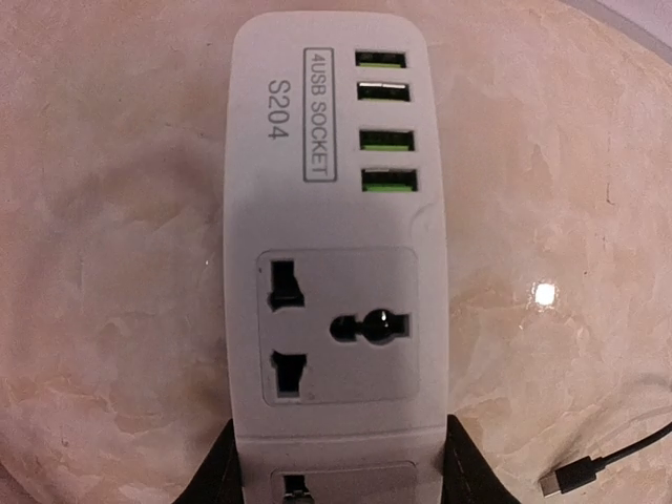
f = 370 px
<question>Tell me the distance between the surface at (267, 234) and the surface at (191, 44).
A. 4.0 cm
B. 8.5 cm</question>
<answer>B</answer>
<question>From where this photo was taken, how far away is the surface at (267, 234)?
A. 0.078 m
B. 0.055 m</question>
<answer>A</answer>
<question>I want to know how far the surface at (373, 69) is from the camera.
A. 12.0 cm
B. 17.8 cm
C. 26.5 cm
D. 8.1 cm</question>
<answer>D</answer>
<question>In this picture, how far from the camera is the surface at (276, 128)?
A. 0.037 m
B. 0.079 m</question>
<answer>B</answer>
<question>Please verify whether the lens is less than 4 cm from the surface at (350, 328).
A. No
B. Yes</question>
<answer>A</answer>
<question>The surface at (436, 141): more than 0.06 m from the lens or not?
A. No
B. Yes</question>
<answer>B</answer>
